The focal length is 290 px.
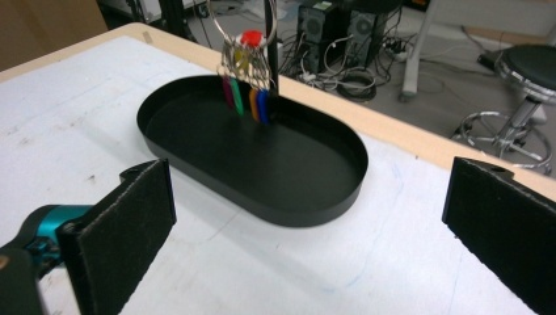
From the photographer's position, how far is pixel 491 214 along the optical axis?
0.076 m

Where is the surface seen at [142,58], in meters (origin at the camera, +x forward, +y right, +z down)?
(0.516, -0.247, -0.180)

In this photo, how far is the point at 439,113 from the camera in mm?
1460

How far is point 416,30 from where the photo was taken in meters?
2.144

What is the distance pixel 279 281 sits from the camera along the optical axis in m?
0.247

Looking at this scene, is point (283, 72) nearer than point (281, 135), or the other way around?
point (281, 135)

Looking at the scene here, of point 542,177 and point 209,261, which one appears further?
point 542,177

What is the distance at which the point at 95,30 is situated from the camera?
1795 millimetres

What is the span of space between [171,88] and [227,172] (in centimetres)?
16.9

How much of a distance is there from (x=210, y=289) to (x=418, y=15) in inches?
109.67

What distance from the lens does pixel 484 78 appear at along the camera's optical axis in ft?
5.598

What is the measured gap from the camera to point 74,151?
35.3 centimetres

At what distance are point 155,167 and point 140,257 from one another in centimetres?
2.5

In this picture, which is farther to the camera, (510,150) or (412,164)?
(510,150)

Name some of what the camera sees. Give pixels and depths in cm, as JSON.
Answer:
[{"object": "tray", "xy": [287, 213], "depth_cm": 26.4}, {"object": "tags", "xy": [239, 99], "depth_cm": 38.5}]

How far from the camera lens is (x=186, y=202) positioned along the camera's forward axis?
0.992ft

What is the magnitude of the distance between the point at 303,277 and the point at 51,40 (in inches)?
81.34

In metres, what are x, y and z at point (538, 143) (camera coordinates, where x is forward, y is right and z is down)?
(1.268, 1.167, -0.060)
